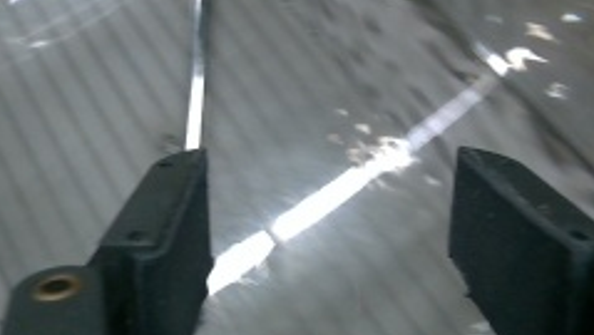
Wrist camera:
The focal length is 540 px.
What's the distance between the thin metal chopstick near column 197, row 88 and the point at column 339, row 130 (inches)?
Around 2.3 inches
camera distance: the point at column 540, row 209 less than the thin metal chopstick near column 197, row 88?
Yes
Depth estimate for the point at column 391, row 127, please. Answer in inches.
Around 8.1 inches
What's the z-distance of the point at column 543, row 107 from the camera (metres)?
Around 0.208 metres
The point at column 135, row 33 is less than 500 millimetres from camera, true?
Yes
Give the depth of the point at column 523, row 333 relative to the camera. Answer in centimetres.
Around 8.3 centimetres
